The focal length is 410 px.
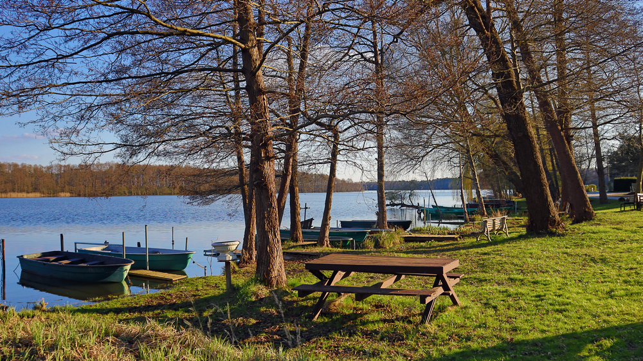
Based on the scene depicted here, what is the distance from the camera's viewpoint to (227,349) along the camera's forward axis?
4.27m

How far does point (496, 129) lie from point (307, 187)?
8893 mm

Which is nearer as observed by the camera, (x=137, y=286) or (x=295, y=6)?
(x=295, y=6)

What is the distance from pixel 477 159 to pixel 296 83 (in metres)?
21.4

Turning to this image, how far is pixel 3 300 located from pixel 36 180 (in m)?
5.09

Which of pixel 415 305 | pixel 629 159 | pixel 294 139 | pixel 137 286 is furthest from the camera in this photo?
pixel 629 159

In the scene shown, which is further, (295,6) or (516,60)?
(516,60)

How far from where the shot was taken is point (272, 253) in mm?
8195

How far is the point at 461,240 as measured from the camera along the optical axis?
1445 centimetres

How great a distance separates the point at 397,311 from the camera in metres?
6.43

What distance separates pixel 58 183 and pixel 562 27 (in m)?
15.3

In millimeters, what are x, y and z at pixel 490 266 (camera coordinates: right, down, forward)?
(3848, 1950, 9336)

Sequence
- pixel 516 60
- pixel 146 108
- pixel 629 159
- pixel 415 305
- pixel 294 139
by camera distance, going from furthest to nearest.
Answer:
pixel 629 159 > pixel 516 60 > pixel 294 139 > pixel 146 108 > pixel 415 305

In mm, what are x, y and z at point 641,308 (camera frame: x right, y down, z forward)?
(4410, 1764, 5645)

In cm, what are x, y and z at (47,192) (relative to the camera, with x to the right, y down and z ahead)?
(-1554, 69, 2327)

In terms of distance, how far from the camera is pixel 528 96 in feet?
53.1

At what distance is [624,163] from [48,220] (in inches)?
2473

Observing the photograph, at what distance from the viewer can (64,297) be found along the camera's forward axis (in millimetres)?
14578

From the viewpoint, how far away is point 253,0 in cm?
767

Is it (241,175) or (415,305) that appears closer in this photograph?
(415,305)

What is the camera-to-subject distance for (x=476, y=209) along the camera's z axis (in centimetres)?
3123

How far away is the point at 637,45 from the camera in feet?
33.1

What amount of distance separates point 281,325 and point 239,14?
5.90m
